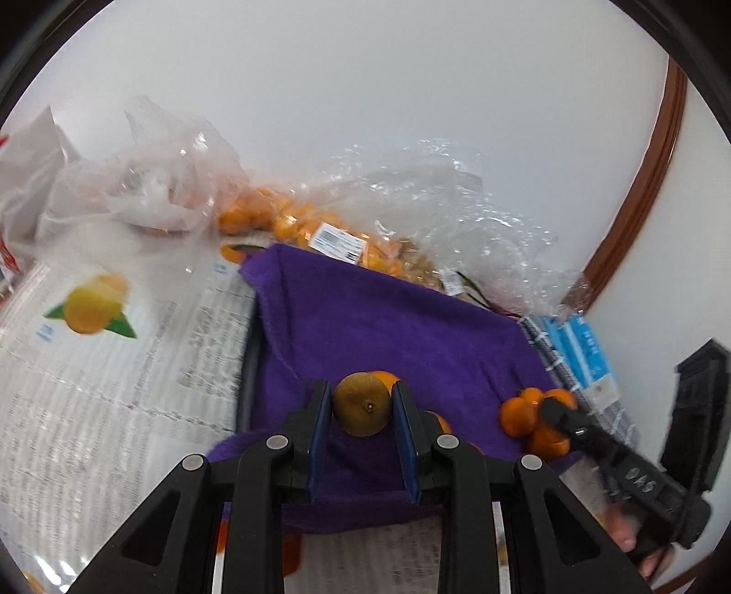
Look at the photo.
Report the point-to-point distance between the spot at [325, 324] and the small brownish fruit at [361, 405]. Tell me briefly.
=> Roughly 5.2 inches.
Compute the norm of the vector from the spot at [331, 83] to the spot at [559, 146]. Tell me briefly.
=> approx 16.4 inches
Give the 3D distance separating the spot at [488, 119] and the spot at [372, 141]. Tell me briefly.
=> They're about 7.6 inches apart.
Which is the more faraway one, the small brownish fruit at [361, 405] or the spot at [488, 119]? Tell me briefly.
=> The spot at [488, 119], by depth.
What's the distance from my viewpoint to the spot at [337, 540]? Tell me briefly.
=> About 4.6 inches from the camera.
